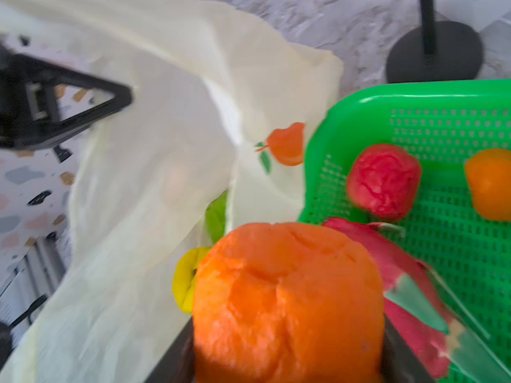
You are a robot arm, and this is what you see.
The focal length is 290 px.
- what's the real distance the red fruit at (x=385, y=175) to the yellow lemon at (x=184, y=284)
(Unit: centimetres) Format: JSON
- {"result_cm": 24.0}
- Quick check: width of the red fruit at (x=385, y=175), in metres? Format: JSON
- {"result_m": 0.063}
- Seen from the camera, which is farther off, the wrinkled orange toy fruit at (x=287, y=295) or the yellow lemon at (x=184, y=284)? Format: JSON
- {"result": "yellow lemon"}
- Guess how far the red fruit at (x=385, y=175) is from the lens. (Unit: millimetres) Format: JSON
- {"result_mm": 269}
